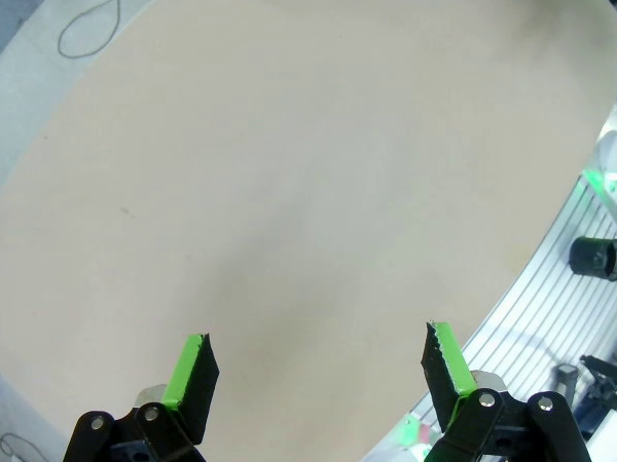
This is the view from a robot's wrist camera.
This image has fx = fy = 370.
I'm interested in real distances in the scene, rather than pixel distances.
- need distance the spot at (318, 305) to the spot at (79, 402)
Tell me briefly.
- Somewhere around 34.6 cm.
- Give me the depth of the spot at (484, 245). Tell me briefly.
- About 44.7 cm from the camera.
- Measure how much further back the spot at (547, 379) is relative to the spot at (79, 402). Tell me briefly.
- by 23.3 cm
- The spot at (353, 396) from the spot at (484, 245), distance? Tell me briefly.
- About 25.6 cm.
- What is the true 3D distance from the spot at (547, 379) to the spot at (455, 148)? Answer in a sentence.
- The distance is about 55.2 cm.
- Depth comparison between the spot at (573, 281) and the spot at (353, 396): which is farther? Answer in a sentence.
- The spot at (573, 281) is the farther one.
